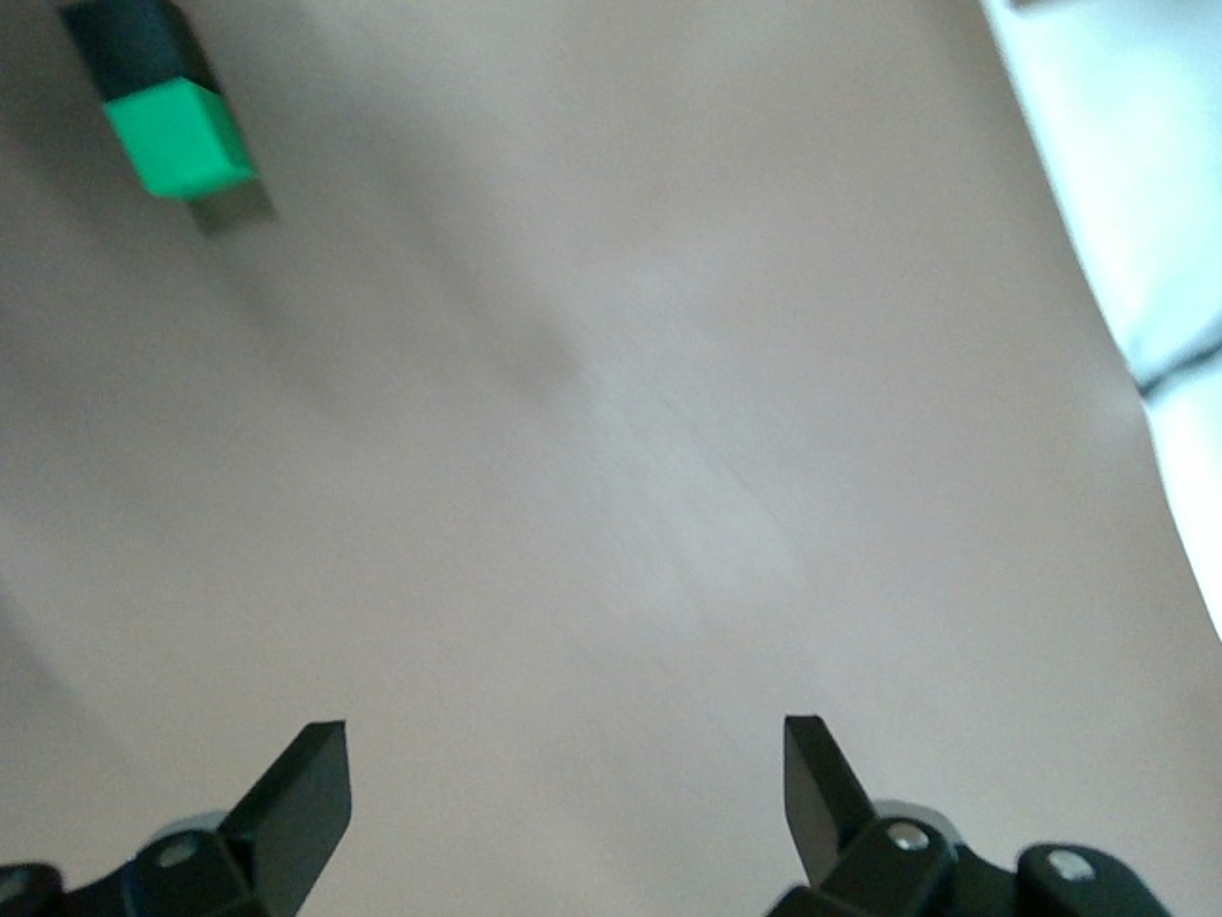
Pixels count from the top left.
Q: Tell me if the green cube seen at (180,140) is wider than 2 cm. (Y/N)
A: Y.
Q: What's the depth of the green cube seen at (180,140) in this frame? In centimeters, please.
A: About 29.2 cm.
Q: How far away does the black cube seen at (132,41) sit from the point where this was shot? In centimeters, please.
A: About 28.5 cm.
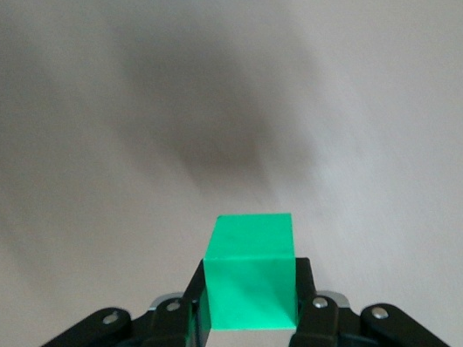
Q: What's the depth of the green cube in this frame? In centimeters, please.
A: About 12.5 cm.
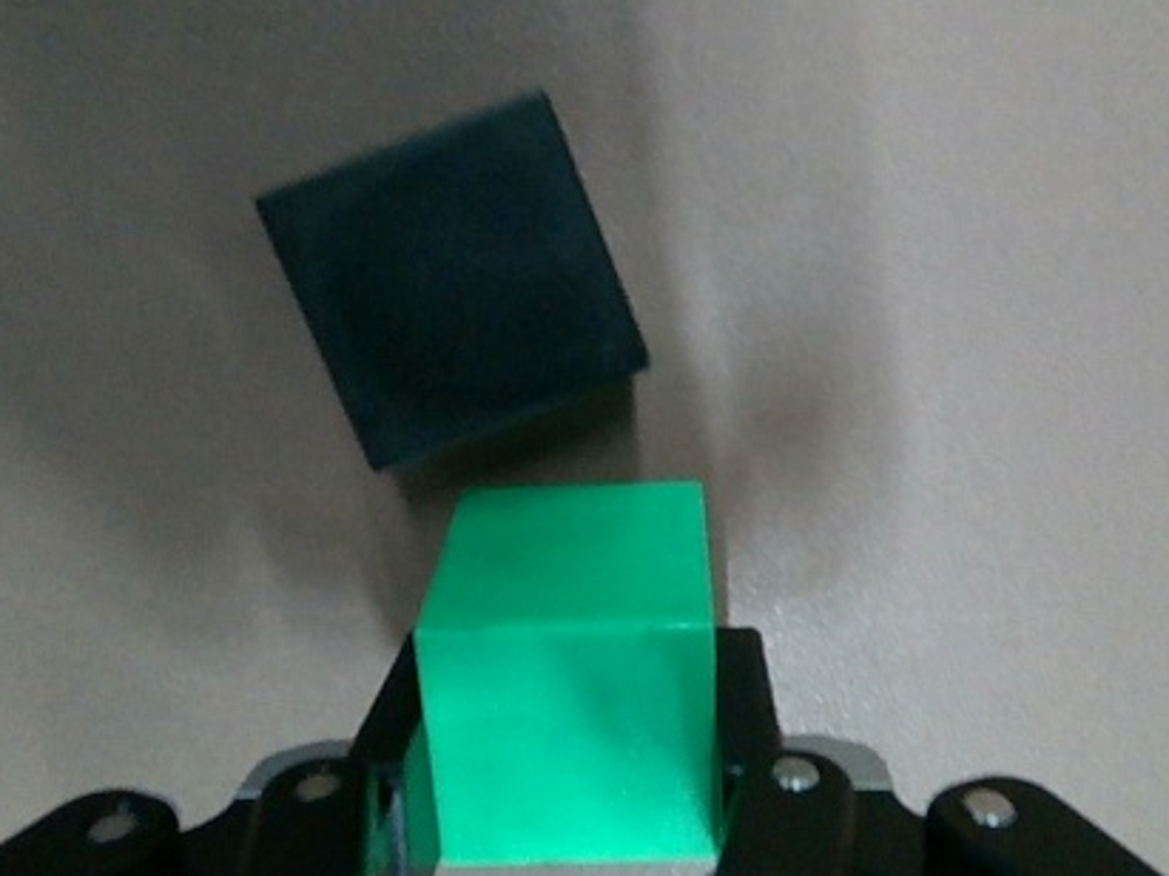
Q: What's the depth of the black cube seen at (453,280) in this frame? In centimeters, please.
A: About 12.6 cm.
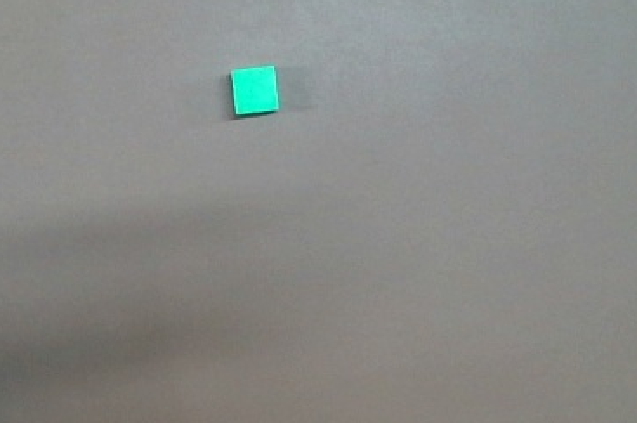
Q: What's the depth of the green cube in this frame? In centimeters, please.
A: About 53.3 cm.
